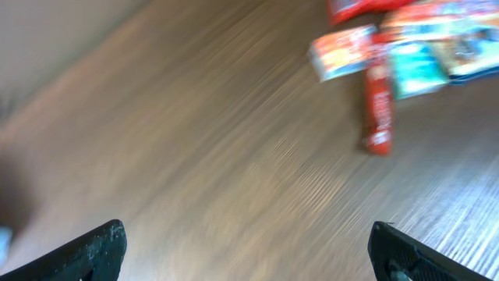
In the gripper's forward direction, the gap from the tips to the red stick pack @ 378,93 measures 24.1 centimeters.
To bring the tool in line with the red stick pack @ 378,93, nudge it right.
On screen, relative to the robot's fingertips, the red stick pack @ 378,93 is higher.
